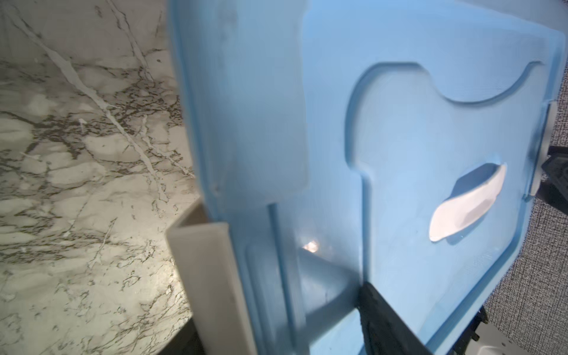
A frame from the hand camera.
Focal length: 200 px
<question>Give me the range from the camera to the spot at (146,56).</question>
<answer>168 millimeters</answer>
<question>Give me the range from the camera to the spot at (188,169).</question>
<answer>202 millimeters</answer>
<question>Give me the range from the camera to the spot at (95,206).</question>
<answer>169 millimeters</answer>
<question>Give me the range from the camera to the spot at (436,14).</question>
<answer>74 millimeters</answer>
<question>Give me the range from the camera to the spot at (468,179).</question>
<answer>126 millimeters</answer>
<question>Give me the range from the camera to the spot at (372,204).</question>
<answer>83 millimeters</answer>
